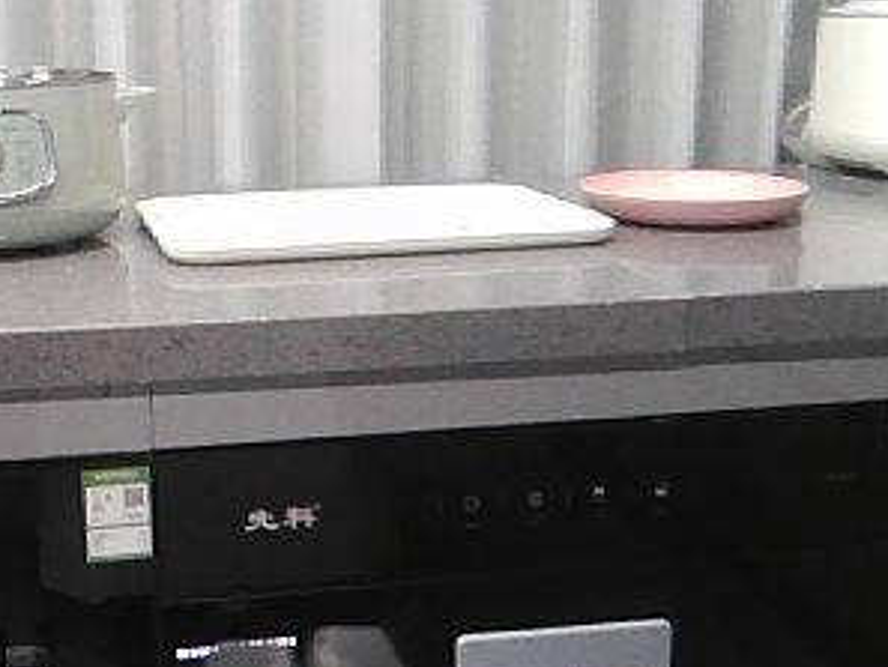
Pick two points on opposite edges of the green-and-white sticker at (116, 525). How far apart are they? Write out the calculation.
Actual span ≈ 6.5 cm
Endpoints: (116, 468), (116, 560)
Span in the image = 560 - 468 = 92 px
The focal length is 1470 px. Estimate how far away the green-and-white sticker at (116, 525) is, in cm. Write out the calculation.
Depth = focal length × actual span / span in the image = 1470 × 6.5 / 92 = 103.9 cm
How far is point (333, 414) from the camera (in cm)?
99.3
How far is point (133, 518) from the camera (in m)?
0.989
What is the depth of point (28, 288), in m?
1.056
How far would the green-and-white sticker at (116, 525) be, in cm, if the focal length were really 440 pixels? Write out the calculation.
Depth = focal length × actual span / span in the image = 440 × 6.5 / 92 = 31.1 cm
